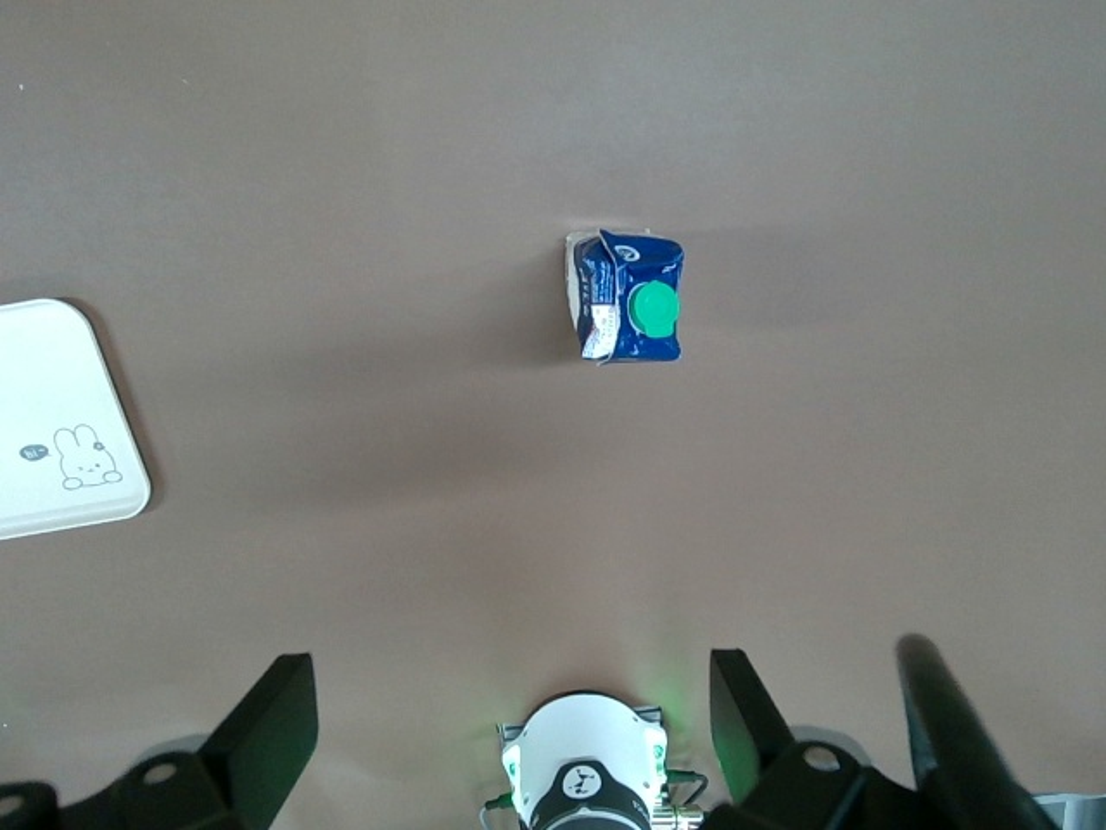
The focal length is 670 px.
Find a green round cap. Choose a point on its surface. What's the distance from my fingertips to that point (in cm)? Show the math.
Where the fingertips would meet: pixel (512, 661), depth ≈ 16.4 cm
Green round cap: pixel (654, 303), depth ≈ 42.0 cm
Ahead = object depth - fingertip depth = 42.0 - 16.4 = 25.6 cm
Right of the fingertips ≈ 7.2 cm
Down from the fingertips ≈ -13.1 cm
Straight-line distance = sqrt(ahead^2 + right^2 + down^2) = sqrt(25.6^2 + 7.2^2 + (-13.1)^2) = 29.6 cm
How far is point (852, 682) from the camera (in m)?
0.750
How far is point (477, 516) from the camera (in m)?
0.680
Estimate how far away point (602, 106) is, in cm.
56.6
